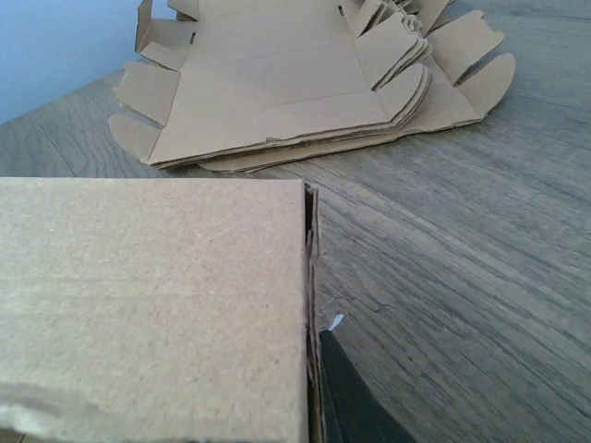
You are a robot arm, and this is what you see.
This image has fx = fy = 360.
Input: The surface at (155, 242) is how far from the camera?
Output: The camera depth at the surface at (155, 242) is 0.074 metres.
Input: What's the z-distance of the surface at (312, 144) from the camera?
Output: From the look of it, the surface at (312, 144) is 0.261 metres from the camera.
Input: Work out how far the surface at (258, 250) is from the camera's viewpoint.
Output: Looking through the camera, the surface at (258, 250) is about 0.072 metres away.
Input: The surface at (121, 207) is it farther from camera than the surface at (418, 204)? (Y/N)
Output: N
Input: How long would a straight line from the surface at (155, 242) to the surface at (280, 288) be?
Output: A straight line from the surface at (155, 242) to the surface at (280, 288) would be 0.028 metres long.
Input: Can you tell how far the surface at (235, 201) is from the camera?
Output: The distance from the camera to the surface at (235, 201) is 0.081 metres.
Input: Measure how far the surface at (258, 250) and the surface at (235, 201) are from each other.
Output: The segment joining the surface at (258, 250) and the surface at (235, 201) has a length of 0.015 metres.
